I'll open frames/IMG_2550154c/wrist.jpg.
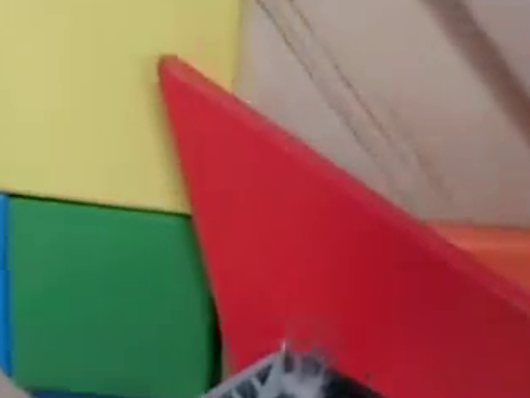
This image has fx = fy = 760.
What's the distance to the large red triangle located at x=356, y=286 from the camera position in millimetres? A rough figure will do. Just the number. 125
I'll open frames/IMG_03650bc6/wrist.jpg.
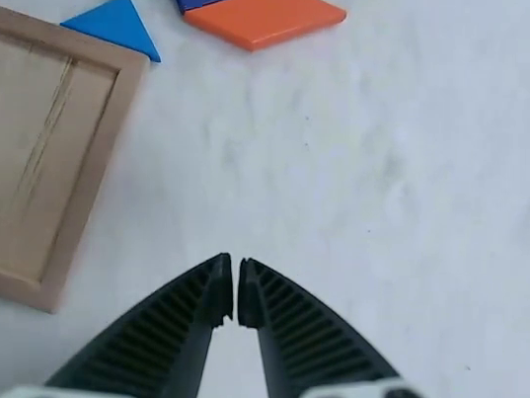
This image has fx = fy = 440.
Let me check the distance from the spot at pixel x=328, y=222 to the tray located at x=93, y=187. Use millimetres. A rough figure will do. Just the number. 106
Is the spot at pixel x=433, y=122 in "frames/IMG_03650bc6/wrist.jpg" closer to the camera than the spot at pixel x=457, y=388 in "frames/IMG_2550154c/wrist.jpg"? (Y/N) N
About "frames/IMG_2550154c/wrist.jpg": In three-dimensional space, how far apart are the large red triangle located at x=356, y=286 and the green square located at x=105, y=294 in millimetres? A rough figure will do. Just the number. 44
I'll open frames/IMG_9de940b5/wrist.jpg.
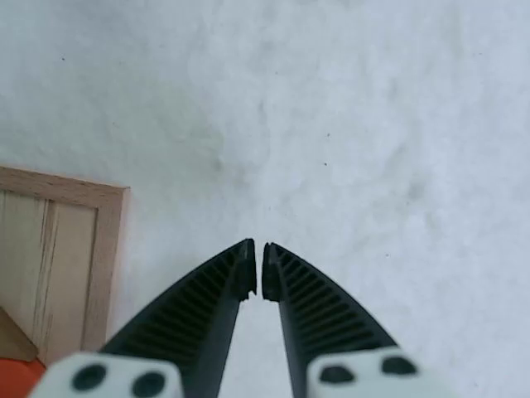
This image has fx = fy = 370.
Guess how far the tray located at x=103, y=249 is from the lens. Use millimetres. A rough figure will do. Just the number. 163
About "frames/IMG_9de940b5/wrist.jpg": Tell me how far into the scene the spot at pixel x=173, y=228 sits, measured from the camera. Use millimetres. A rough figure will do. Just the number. 163
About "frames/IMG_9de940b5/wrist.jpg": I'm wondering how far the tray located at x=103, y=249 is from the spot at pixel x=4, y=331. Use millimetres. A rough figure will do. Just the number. 58
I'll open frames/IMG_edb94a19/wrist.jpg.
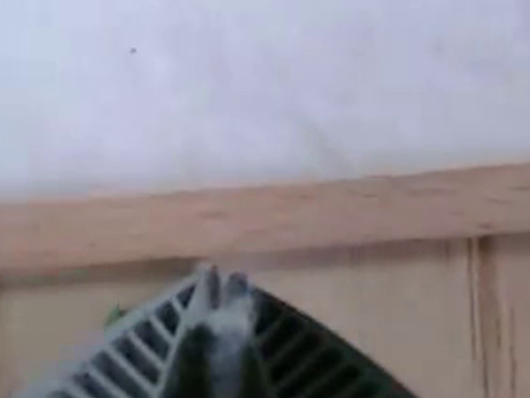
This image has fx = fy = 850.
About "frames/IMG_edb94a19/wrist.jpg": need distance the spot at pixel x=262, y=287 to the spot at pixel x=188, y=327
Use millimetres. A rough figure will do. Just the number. 25
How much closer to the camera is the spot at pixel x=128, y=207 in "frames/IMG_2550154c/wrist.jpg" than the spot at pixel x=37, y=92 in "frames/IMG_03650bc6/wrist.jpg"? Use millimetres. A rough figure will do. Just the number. 71
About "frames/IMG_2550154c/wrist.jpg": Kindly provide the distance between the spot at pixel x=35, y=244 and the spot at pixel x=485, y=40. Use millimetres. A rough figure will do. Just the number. 83
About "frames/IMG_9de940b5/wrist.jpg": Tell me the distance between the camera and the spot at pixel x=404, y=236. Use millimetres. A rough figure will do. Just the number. 165
